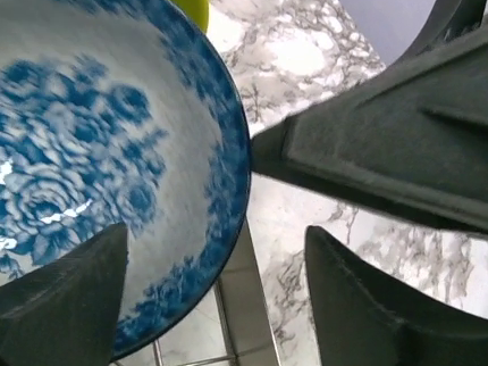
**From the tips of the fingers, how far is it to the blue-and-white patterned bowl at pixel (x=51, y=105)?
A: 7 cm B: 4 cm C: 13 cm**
A

